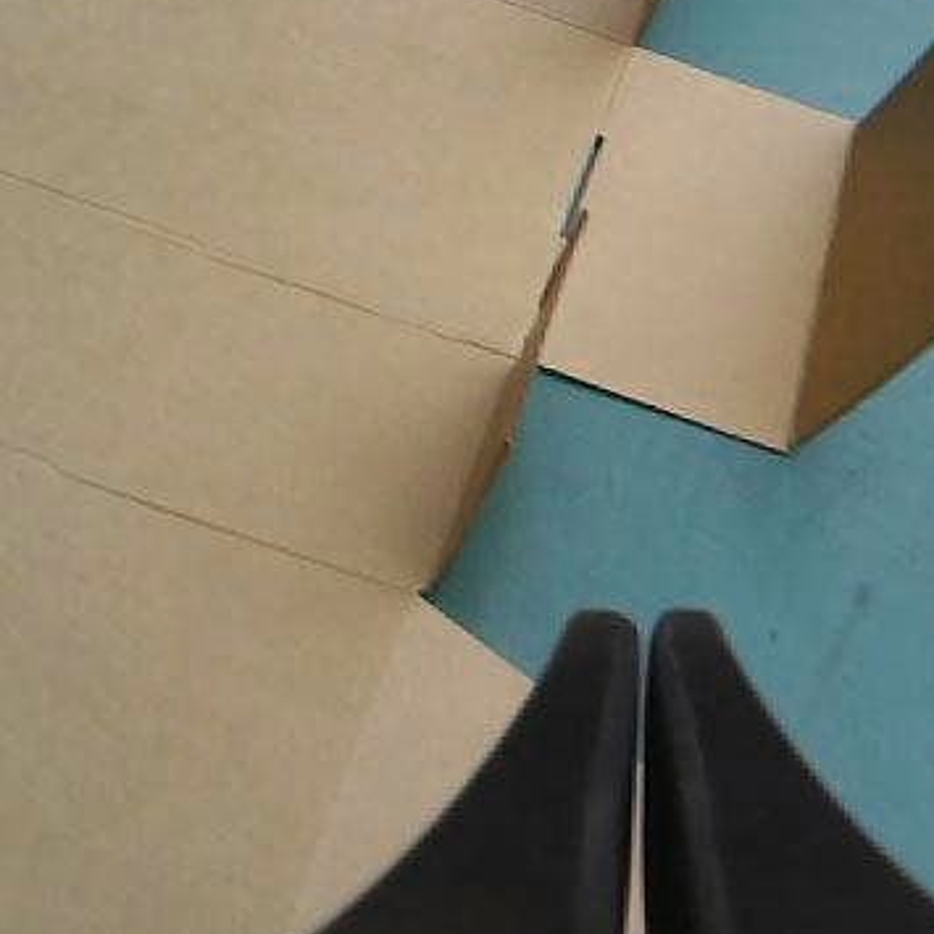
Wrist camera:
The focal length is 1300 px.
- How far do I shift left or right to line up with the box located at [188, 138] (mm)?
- 169 mm left
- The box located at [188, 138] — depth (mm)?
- 495 mm
